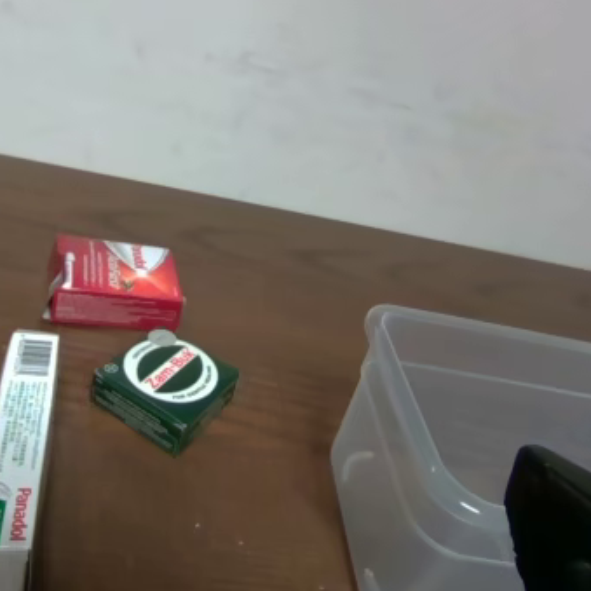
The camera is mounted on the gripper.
Input: Which side of the white Panadol box at [14, 459] is the dark green box at [164, 387] on in the image, left or right?
Output: right
Input: Ignoring left and right, is the white Panadol box at [14, 459] up or down from the red box at [114, 279] in the picture?
Output: down
Input: So in this frame, is the red box at [114, 279] off to the right or the left of the gripper?
Output: left
Input: Would the fingertips undershoot the level of the dark green box at [164, 387] were the gripper moved 40 cm forward along its axis? Reply YES or NO.
Output: NO
Input: To get to the white Panadol box at [14, 459], which way along the depth axis does the red box at [114, 279] move, closer to the camera or farther from it?
Output: closer
Input: On screen, is the dark green box at [164, 387] positioned down or up compared with the red box at [114, 279]?
Output: down
